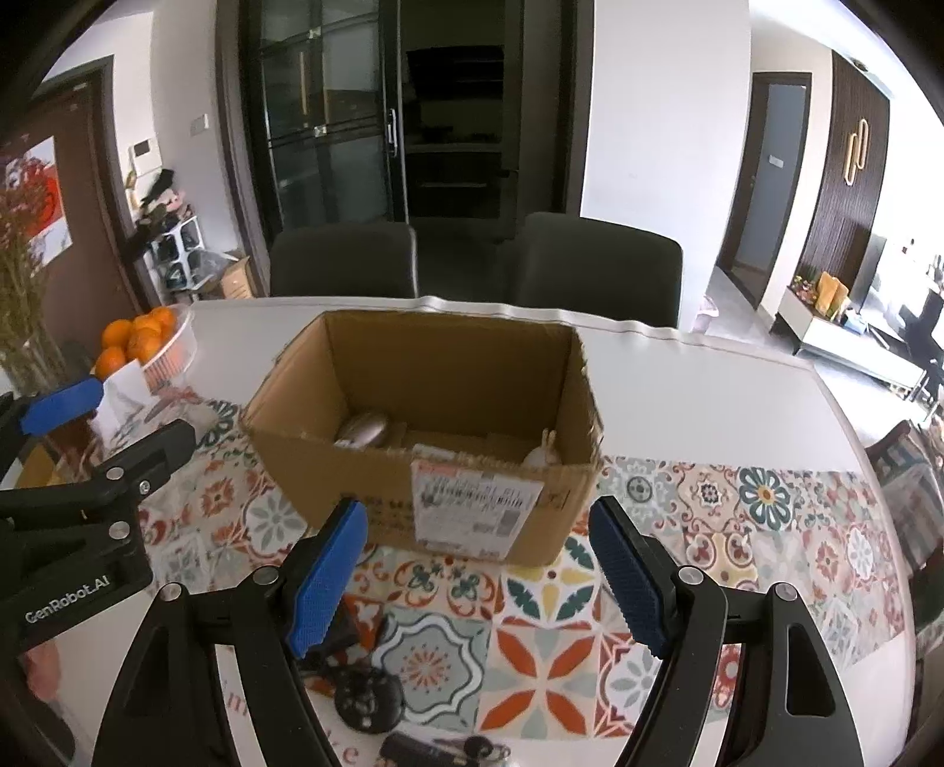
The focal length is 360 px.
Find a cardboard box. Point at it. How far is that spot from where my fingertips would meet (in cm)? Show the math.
Where the fingertips would meet: pixel (480, 506), depth ≈ 12.9 cm
Cardboard box: pixel (477, 387), depth ≈ 35.0 cm
Ahead = object depth - fingertip depth = 35.0 - 12.9 = 22.1 cm
Right of the fingertips ≈ -0.1 cm
Down from the fingertips ≈ -5.5 cm
Distance = √(ahead² + right² + down²) = √(22.1² + (-0.1)² + (-5.5)²) = 22.8 cm
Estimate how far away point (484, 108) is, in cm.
223.1
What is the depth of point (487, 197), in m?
2.806
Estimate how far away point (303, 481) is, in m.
0.247
